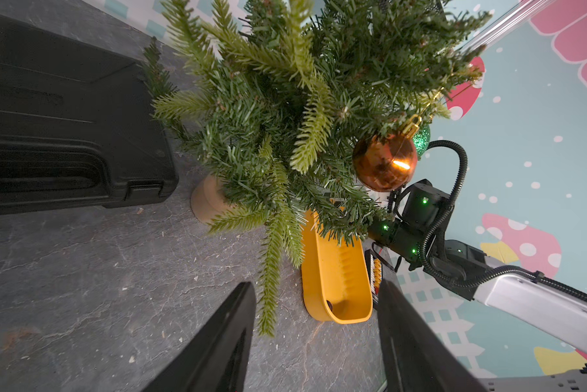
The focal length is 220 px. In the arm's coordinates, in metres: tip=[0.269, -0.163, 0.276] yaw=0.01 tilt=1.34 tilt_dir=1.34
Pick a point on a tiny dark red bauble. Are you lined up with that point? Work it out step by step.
Tiny dark red bauble: pixel (384, 158)
Going straight down, the gripper lands at: (131, 373)
Offset right in the picture ≈ 0.032 m
Offset up in the picture ≈ 0.093 m
Picture right, in the arm's axes = (cos(yaw), sin(yaw)) = (cos(0.01), sin(0.01)) = (1.000, 0.010)
Picture up, in the arm's axes = (-sin(yaw), cos(yaw)) = (-0.010, 1.000)
Move = offset right × picture right + offset up × picture up = 0.032 × (1.000, 0.010) + 0.093 × (-0.010, 1.000) = (0.031, 0.093) m
Goal = tip + move = (0.269, -0.163) + (0.031, 0.093) = (0.300, -0.070) m
Distance to move = √(0.031² + 0.093²) = 0.098 m
Lined up (within 0.02 m)? 0.098 ≥ 0.02, so no
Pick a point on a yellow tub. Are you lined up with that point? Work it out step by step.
Yellow tub: pixel (334, 276)
Going straight down, the gripper lands at: (131, 373)
Offset right in the picture ≈ 0.319 m
Offset up in the picture ≈ 0.188 m
Picture right, in the arm's axes = (cos(yaw), sin(yaw)) = (cos(0.01), sin(0.01)) = (1.000, 0.010)
Picture up, in the arm's axes = (-sin(yaw), cos(yaw)) = (-0.010, 1.000)
Move = offset right × picture right + offset up × picture up = 0.319 × (1.000, 0.010) + 0.188 × (-0.010, 1.000) = (0.317, 0.191) m
Goal = tip + move = (0.269, -0.163) + (0.317, 0.191) = (0.586, 0.028) m
Distance to move = √(0.317² + 0.191²) = 0.370 m
Lined up (within 0.02 m)? 0.370 ≥ 0.02, so no
